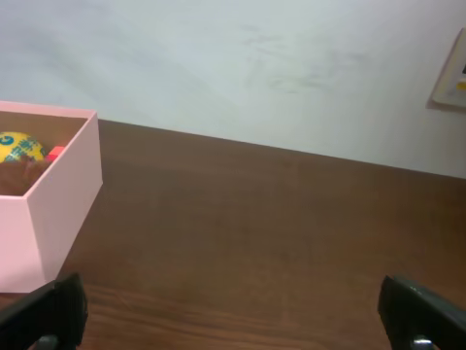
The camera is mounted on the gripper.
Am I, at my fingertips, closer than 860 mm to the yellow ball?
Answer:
Yep
